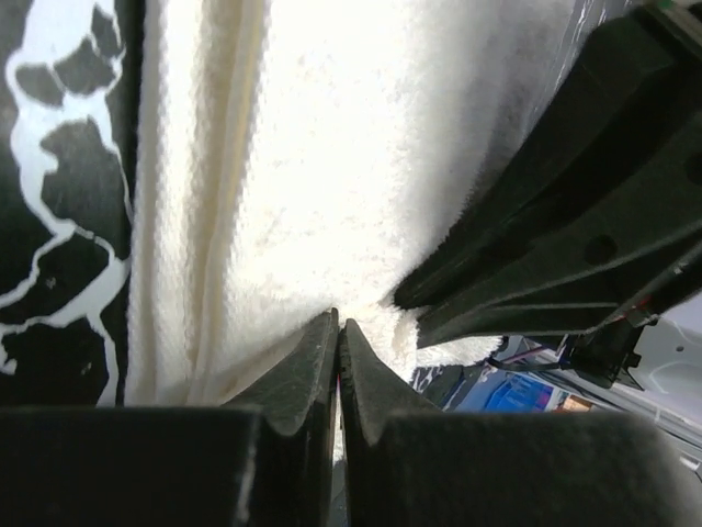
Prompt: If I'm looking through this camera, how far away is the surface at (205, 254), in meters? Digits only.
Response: 0.101

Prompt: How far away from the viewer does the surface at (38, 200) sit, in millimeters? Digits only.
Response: 69

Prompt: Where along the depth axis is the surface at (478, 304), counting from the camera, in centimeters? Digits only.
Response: 16.5

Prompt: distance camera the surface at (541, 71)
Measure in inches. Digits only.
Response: 7.5

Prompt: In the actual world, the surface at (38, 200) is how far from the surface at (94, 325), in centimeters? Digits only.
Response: 2.7

